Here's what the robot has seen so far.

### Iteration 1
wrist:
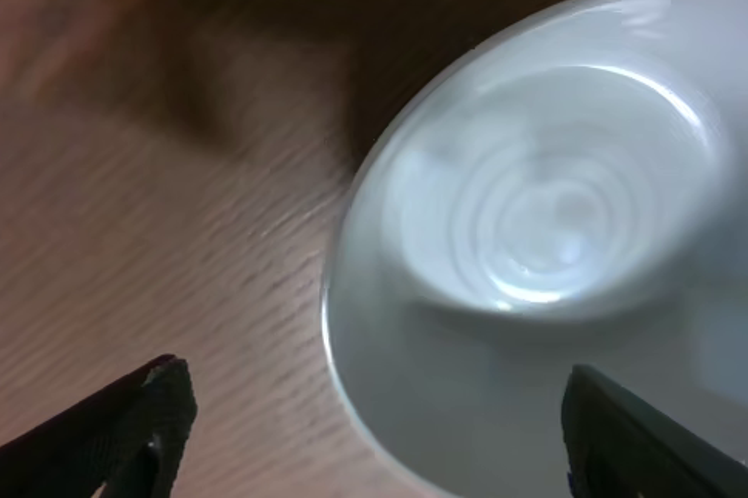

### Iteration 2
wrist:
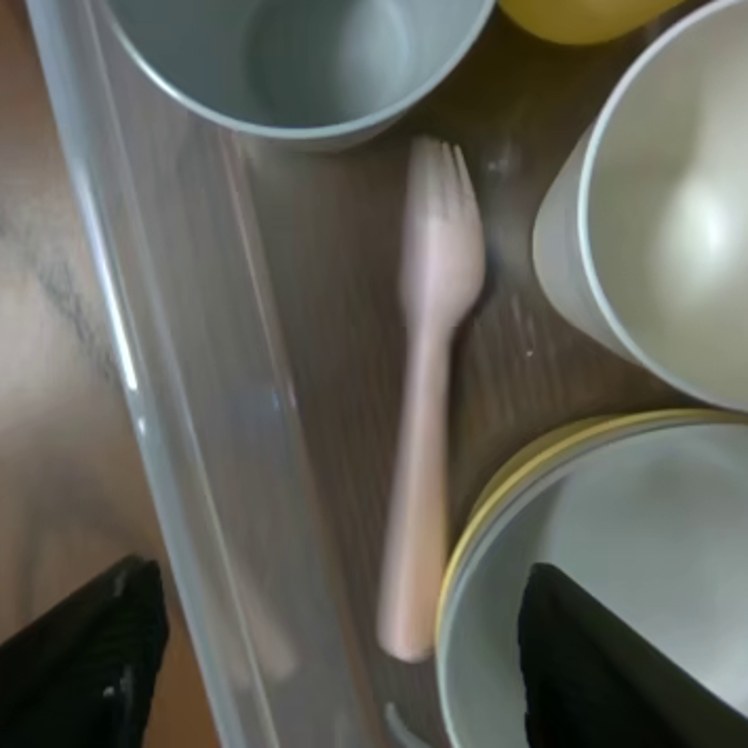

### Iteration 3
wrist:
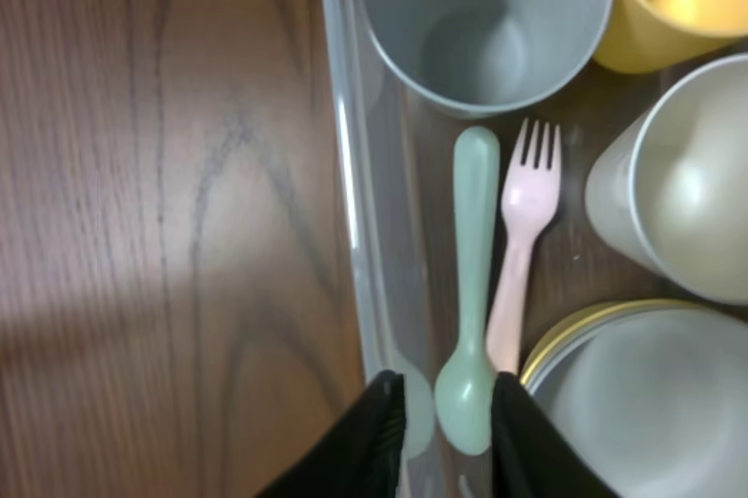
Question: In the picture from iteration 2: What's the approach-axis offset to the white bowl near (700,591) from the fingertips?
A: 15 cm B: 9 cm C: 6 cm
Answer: B

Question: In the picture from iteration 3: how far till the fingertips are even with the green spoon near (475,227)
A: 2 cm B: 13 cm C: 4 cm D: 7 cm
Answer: B

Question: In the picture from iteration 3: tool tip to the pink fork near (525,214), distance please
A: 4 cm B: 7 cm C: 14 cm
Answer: C

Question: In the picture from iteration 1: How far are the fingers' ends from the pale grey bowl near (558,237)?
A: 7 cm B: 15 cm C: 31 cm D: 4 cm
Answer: A

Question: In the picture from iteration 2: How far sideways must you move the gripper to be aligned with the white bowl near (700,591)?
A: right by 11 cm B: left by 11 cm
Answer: A

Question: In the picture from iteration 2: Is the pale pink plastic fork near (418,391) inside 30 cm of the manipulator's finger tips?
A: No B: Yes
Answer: B

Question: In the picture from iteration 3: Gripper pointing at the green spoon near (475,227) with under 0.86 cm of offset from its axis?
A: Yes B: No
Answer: B

